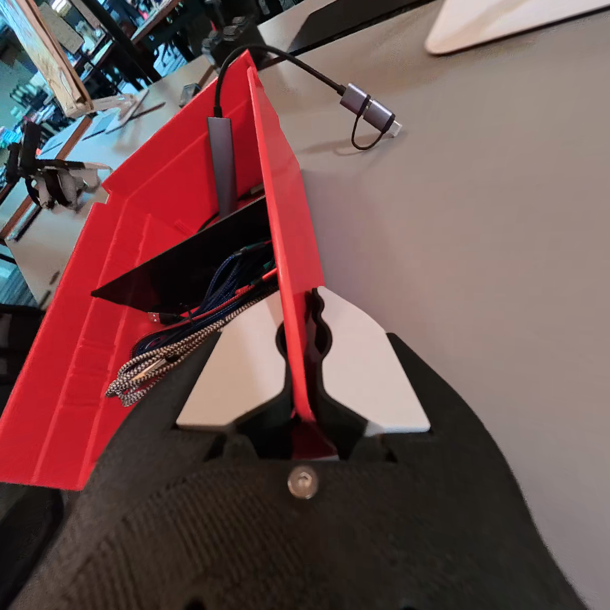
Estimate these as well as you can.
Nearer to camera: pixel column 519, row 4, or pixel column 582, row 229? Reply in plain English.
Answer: Pretty sure it's pixel column 582, row 229.
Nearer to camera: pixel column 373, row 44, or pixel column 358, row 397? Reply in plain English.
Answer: Pretty sure it's pixel column 358, row 397.
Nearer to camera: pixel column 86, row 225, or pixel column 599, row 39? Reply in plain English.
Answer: Pretty sure it's pixel column 599, row 39.
